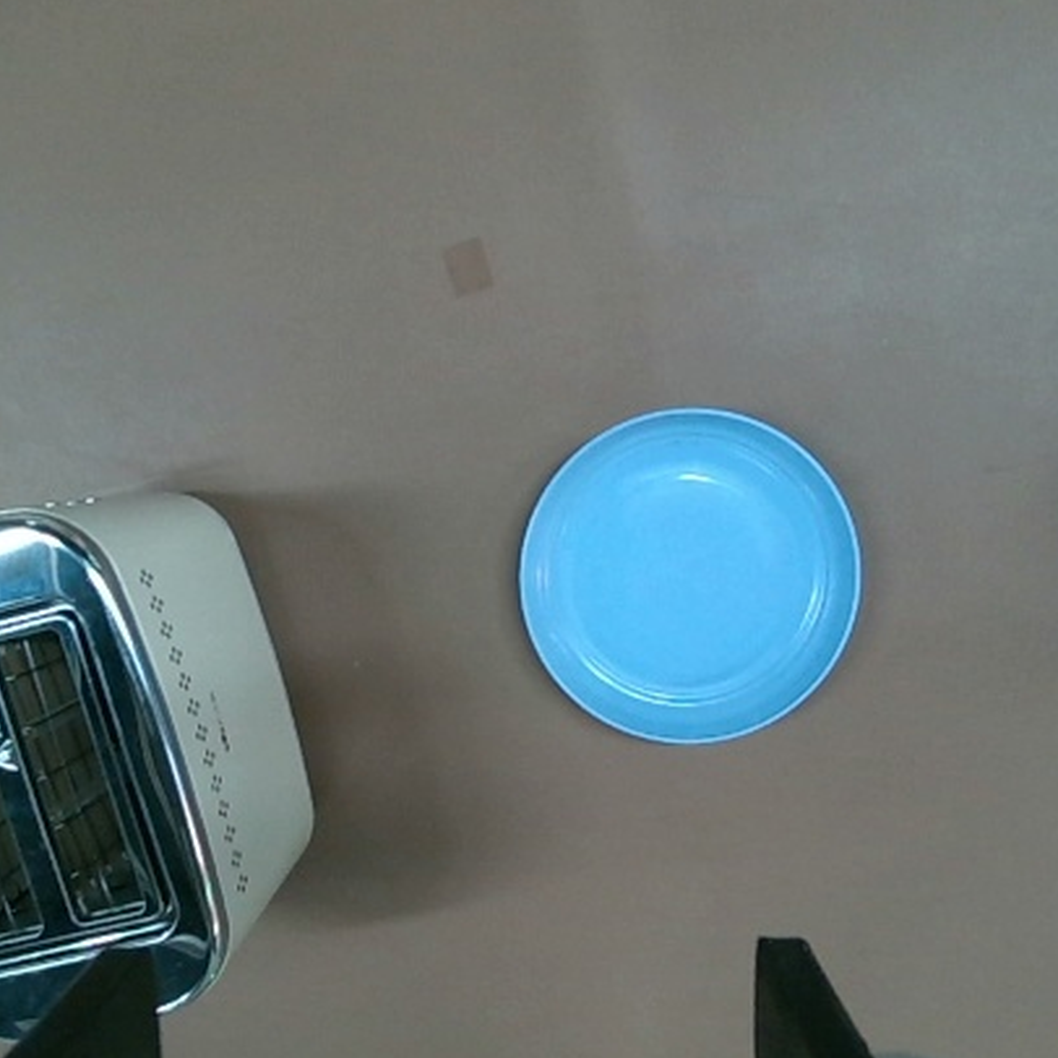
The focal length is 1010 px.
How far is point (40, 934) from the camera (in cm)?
46.8
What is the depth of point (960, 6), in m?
0.56
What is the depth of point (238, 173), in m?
0.59
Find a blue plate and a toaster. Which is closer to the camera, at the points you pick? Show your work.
Blue plate: pixel (689, 566), depth ~ 60.6 cm
Toaster: pixel (53, 678), depth ~ 46.9 cm
Compare the depths: 46.9 < 60.6
Closer: toaster
